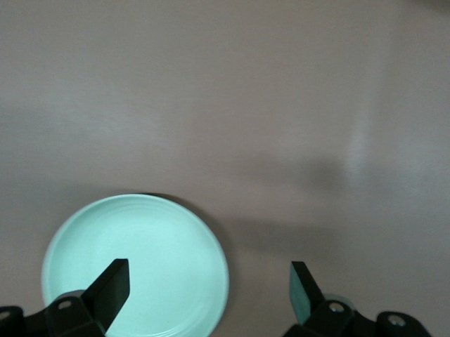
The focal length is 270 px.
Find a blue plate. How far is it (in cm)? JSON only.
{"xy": [178, 270], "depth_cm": 32.0}
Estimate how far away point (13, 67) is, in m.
0.299
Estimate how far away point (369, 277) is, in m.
0.337
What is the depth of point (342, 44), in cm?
31.3
